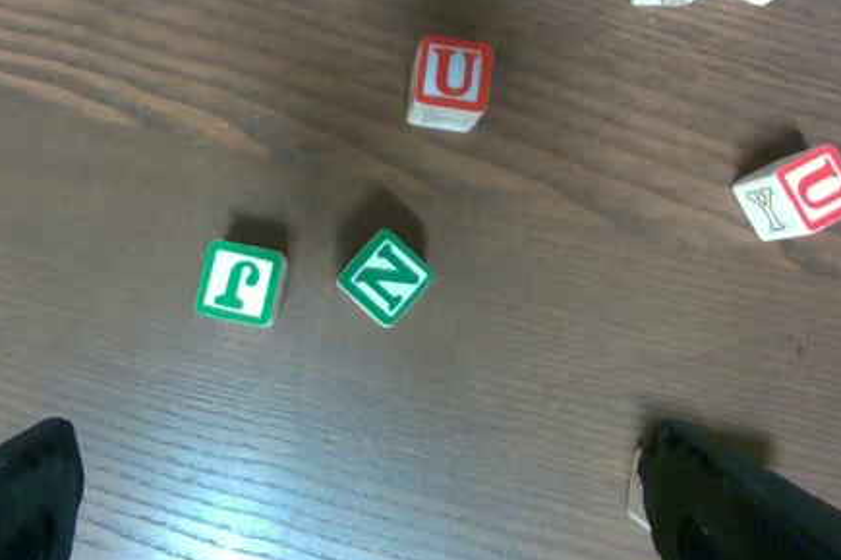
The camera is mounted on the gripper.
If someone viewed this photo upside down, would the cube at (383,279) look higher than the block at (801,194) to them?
Yes
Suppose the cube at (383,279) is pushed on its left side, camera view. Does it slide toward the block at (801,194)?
Yes
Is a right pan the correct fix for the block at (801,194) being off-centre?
Yes
